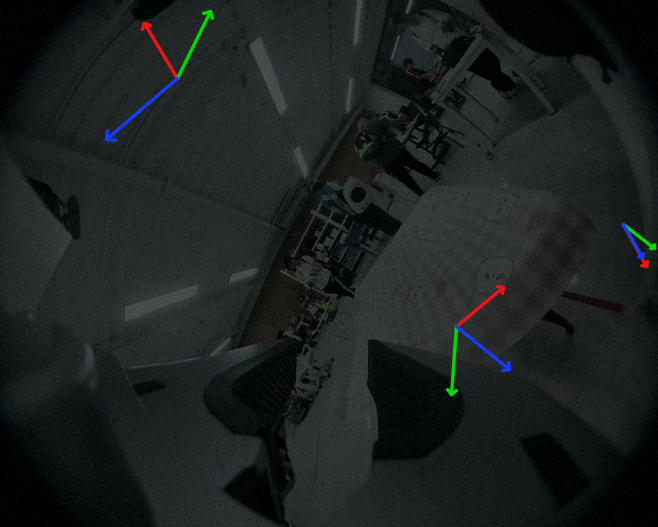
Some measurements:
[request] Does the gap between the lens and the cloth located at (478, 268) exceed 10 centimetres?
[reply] Yes
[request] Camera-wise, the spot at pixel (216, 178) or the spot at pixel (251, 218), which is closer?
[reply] The spot at pixel (216, 178)
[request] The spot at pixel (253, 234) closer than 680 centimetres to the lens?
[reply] Yes
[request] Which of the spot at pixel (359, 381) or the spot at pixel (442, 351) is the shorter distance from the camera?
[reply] The spot at pixel (442, 351)
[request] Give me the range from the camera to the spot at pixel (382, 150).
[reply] Around 187.5 centimetres
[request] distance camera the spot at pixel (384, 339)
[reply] Around 43.3 centimetres
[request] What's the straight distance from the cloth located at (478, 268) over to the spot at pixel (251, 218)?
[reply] Around 357.0 centimetres
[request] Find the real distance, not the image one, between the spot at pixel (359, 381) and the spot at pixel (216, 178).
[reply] Around 281.8 centimetres
